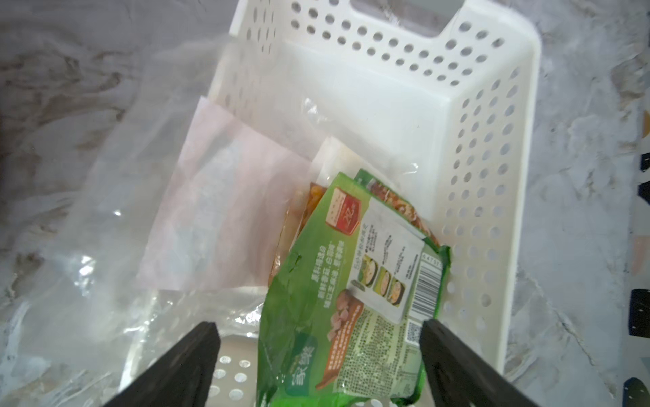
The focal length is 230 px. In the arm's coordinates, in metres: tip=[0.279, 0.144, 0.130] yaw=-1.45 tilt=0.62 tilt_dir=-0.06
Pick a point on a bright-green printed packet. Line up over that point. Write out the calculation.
Bright-green printed packet: pixel (351, 299)
Going straight down, the gripper lands at: (313, 308)
Gap right in the image ≈ 0.025 m
Gap up in the image ≈ 0.001 m
Image right, in the arm's axes = (cos(yaw), sin(yaw)) = (cos(-1.45), sin(-1.45)) = (0.121, -0.993)
Image up, in the arm's axes = (-sin(yaw), cos(yaw)) = (0.993, 0.121)
Move = gap right × image right + gap up × image up = 0.025 × (0.121, -0.993) + 0.001 × (0.993, 0.121) = (0.004, -0.025) m
Target = tip + move = (0.279, 0.144) + (0.004, -0.025) = (0.283, 0.119) m
Length of the move = √(0.004² + (-0.025)²) = 0.025 m
Lined up already (within 0.02 m)? 0.025 ≥ 0.02, so no
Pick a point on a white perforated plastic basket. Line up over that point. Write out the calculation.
White perforated plastic basket: pixel (492, 141)
Going straight down, the gripper lands at: (313, 308)
Gap right in the image ≈ 0.147 m
Gap up in the image ≈ 0.108 m
Image right, in the arm's axes = (cos(yaw), sin(yaw)) = (cos(-1.45), sin(-1.45)) = (0.121, -0.993)
Image up, in the arm's axes = (-sin(yaw), cos(yaw)) = (0.993, 0.121)
Move = gap right × image right + gap up × image up = 0.147 × (0.121, -0.993) + 0.108 × (0.993, 0.121) = (0.125, -0.133) m
Target = tip + move = (0.279, 0.144) + (0.125, -0.133) = (0.404, 0.011) m
Length of the move = √(0.125² + (-0.133)²) = 0.183 m
Lined up already (within 0.02 m)? 0.183 ≥ 0.02, so no
